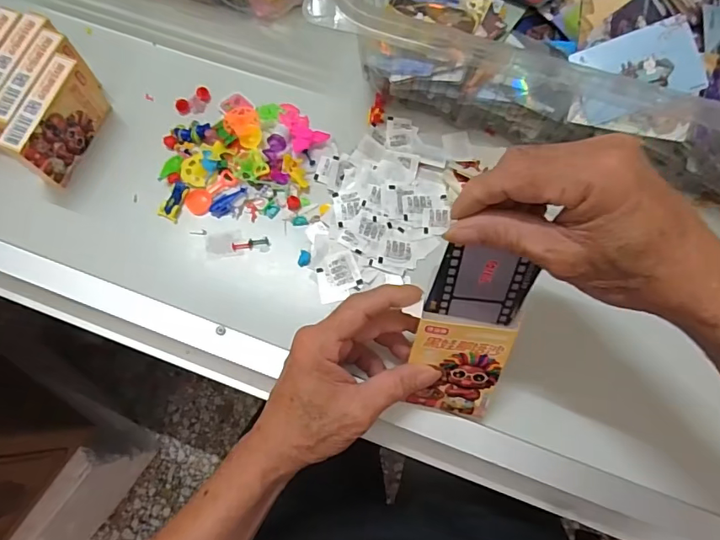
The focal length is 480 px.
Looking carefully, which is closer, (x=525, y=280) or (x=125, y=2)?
(x=525, y=280)

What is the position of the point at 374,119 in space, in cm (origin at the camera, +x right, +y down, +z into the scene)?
(1.3, -14.0, 45.0)

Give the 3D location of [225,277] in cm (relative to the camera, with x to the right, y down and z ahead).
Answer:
(-11.9, 0.7, 42.2)

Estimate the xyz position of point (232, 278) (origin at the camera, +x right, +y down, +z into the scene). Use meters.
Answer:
(-0.112, 0.008, 0.422)

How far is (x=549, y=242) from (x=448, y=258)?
6.9 centimetres

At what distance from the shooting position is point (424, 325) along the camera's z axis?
32.4 cm

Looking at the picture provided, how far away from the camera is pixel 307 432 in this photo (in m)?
0.32

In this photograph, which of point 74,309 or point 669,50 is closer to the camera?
point 669,50

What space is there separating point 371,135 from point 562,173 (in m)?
0.24

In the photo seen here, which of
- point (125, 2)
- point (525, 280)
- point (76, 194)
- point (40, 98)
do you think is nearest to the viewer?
point (525, 280)

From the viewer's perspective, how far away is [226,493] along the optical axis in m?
0.31

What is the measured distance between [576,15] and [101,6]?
0.46 metres

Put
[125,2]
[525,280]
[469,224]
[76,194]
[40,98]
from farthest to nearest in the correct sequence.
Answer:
[125,2] → [76,194] → [40,98] → [525,280] → [469,224]

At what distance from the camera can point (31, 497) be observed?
677mm

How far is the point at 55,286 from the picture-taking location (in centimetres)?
45.5

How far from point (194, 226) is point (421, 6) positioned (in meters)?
0.28

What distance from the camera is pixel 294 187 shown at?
436 mm

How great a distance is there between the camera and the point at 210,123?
0.45 meters

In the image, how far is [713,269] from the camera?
0.23m

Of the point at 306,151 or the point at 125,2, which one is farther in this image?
the point at 125,2

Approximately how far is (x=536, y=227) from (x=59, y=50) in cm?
40.6

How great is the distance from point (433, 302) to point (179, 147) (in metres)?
0.28

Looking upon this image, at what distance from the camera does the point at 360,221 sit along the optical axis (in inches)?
16.68
